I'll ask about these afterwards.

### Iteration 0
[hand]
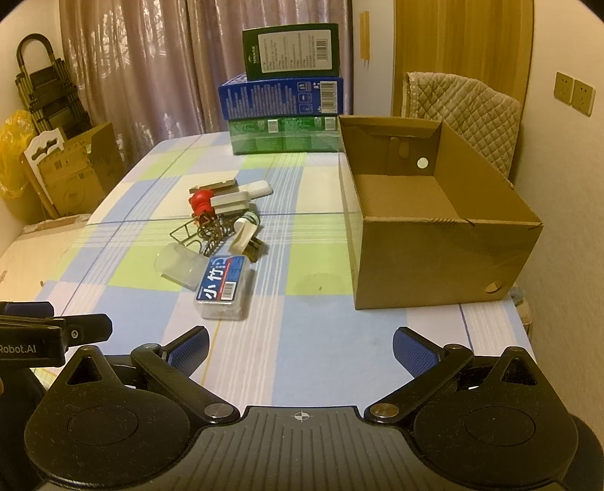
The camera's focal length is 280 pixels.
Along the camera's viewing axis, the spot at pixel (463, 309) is 31.0 cm out.
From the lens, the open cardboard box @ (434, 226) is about 23.6 cm away.
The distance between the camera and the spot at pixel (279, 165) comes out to 60.4 cm.

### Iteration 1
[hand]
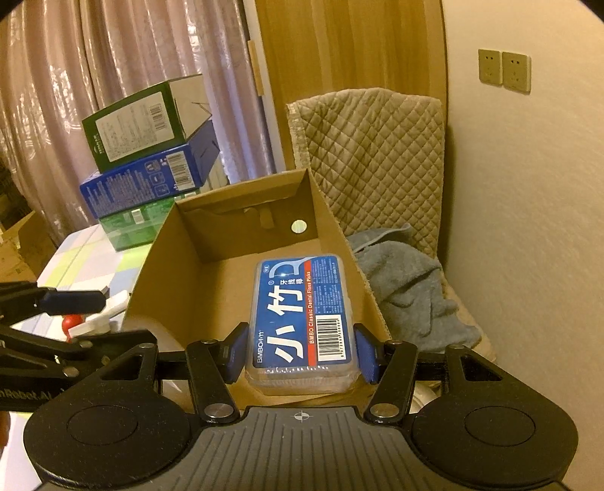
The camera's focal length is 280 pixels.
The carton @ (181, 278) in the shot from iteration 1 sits 36.8 cm from the camera.
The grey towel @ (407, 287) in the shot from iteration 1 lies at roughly 66.6 cm from the camera.
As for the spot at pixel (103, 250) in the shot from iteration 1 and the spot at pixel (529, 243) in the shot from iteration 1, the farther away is the spot at pixel (103, 250) in the shot from iteration 1.
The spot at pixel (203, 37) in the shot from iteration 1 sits 100.4 cm from the camera.
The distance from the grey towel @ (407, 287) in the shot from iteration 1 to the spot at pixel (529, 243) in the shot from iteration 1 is 33.4 cm.
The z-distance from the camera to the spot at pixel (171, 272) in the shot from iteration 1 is 34.5 cm.
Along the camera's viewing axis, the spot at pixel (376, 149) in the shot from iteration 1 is 65.6 cm out.
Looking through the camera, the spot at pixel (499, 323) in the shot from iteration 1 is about 66.6 cm away.
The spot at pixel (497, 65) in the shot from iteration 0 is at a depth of 56.3 cm.
